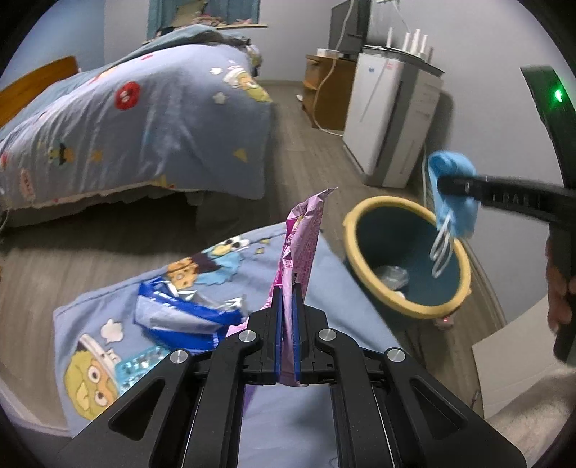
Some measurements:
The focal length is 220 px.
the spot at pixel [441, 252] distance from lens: 6.8 inches.
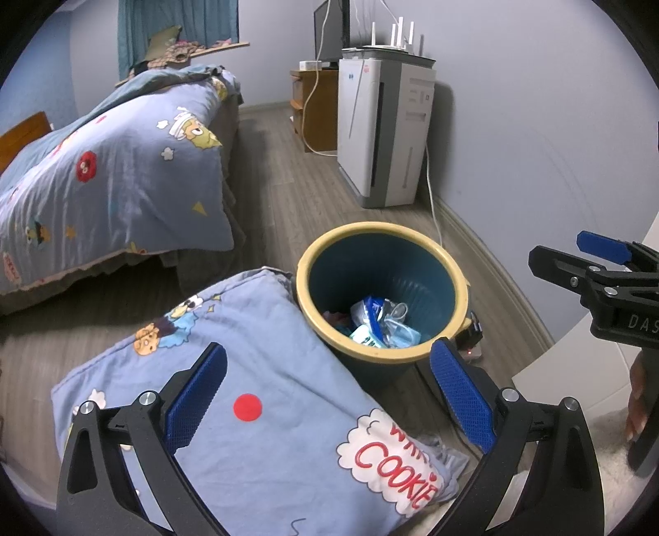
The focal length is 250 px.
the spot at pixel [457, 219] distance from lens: 31.8 inches.
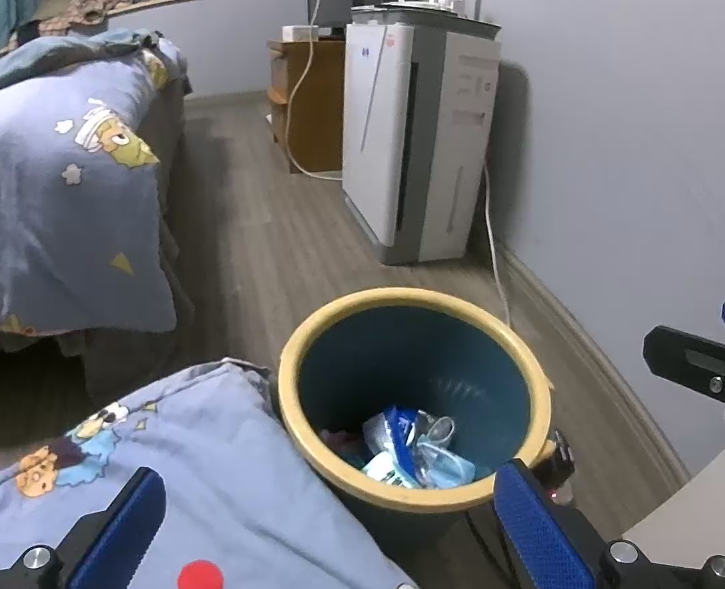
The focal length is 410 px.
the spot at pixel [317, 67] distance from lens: 48.6 inches.
